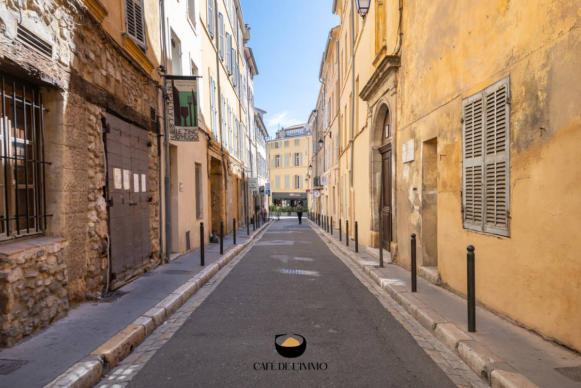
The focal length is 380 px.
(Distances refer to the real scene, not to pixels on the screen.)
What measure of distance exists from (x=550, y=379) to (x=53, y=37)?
589 centimetres

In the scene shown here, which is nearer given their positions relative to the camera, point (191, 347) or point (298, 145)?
point (191, 347)

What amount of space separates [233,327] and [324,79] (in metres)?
28.2

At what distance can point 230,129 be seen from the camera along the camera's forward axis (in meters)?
18.6

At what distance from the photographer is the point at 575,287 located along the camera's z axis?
3287 mm

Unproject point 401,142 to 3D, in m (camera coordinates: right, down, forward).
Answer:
(2.43, -1.12, 8.22)

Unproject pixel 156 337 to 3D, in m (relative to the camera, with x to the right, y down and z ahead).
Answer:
(-1.50, 1.60, 4.20)

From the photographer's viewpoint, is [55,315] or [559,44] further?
[55,315]

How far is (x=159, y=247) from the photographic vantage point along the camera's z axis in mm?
8148

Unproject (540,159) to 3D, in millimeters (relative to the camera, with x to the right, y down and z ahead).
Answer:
(2478, -344, 3736)

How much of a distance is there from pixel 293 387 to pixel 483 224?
3264mm

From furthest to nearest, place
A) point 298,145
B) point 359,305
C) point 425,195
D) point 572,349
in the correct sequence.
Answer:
point 298,145 → point 425,195 → point 359,305 → point 572,349

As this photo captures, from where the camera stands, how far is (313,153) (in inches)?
1736

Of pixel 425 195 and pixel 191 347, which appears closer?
pixel 191 347

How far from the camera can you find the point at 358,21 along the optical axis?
1370 cm

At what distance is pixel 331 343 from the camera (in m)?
3.89

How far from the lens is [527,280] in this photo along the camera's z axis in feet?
12.9

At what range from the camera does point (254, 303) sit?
550 centimetres

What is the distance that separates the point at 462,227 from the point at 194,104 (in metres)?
6.17

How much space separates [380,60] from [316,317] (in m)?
7.12

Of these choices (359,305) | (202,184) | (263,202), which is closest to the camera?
(359,305)

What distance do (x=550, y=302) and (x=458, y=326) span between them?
3.01 ft

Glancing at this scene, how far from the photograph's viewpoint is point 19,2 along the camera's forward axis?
380 cm
